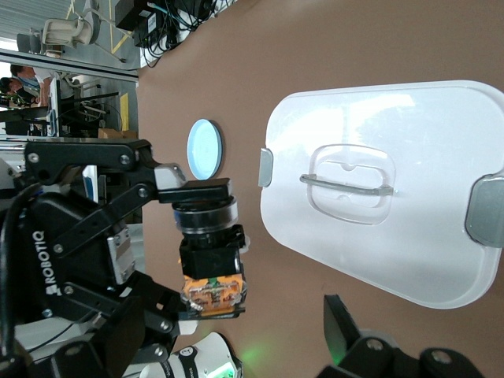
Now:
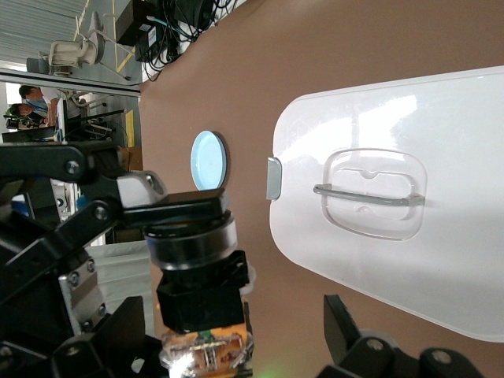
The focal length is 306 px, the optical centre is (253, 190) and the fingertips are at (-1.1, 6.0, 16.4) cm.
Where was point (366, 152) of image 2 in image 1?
[347, 147]
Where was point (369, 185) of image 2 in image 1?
[348, 176]
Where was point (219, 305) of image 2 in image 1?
[224, 261]
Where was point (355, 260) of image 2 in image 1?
[332, 240]
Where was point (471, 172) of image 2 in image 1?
[430, 168]
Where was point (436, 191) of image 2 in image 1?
[403, 184]
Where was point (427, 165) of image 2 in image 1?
[396, 161]
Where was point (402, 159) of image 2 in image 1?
[376, 155]
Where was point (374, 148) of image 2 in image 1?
[354, 144]
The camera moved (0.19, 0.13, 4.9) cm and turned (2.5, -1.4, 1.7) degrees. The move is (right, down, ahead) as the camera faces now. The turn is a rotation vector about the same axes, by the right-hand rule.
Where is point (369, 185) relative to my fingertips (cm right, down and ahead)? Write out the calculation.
In image 1: (348, 176)
Lens distortion: small, but the parallax is too slight for a reliable depth
Estimated depth: about 33.8 cm
Right of the camera = (x - centre x) * depth / focal length = (369 - 253) * 33.8 / 306 = 12.8 cm
Down from the camera = (y - centre y) * depth / focal length = (185 - 190) * 33.8 / 306 = -0.6 cm
Offset = (right, down, depth) - fingertips = (12.8, -0.6, 33.8) - (-1.1, 6.0, 16.4) = (13.9, -6.6, 17.4) cm
Between the fingers? no
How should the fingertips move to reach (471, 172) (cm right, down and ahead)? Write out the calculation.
In image 1: (430, 168)
Lens distortion: small
With the camera's turn undone = (430, 168) rotated by (-2.5, 1.4, -1.7) degrees = (439, 176)
Disparity in x = 439 - 471 = -32 px
Pixels from centre = 439 - 253 = 186 px
Depth = (focal length * move right - pixels from centre * move ahead) / disparity = (306 * 0.19 - 186 * 4.9) / (-32) = (58.14 - 911.4) / (-32) = -853.26 / (-32) = 26.7 cm
Right of the camera: about 19.2 cm
Down from the camera: about -1.6 cm
Offset = (right, down, depth) - fingertips = (19.2, -1.6, 26.7) - (-1.1, 6.0, 16.4) = (20.3, -7.6, 10.3) cm
Between the fingers? no
